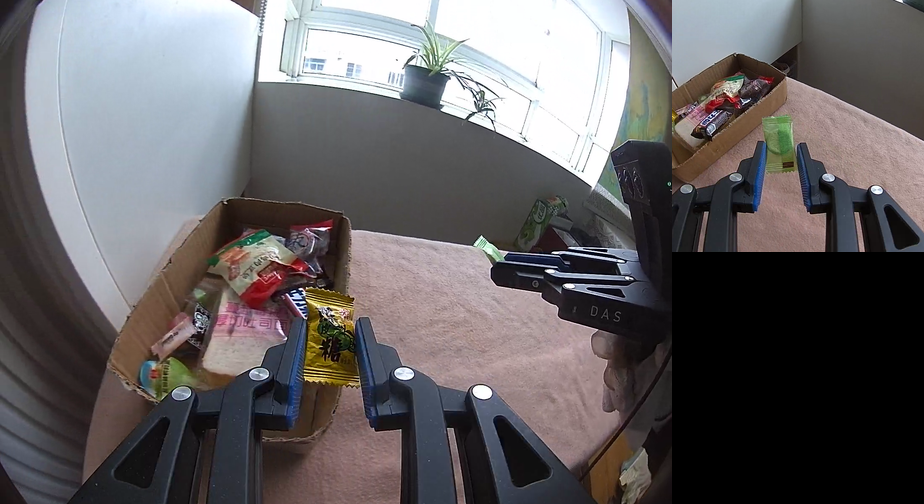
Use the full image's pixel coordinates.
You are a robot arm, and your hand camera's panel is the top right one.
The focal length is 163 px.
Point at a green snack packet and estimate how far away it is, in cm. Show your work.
Position in the image: (778, 144)
Endpoints: (776, 116), (781, 172)
Size in the image = √((781 - 776)² + (172 - 116)²) = 56 px
True size ≈ 4.5 cm
Depth = focal length · true size / size in the image = 163 · 4.5 / 56 = 13.1 cm
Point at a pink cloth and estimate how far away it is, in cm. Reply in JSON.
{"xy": [870, 163], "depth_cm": 22.4}
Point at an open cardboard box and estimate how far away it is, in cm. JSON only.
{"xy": [750, 120], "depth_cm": 25.5}
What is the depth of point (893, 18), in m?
0.439
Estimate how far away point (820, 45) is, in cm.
73.3
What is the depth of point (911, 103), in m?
0.585
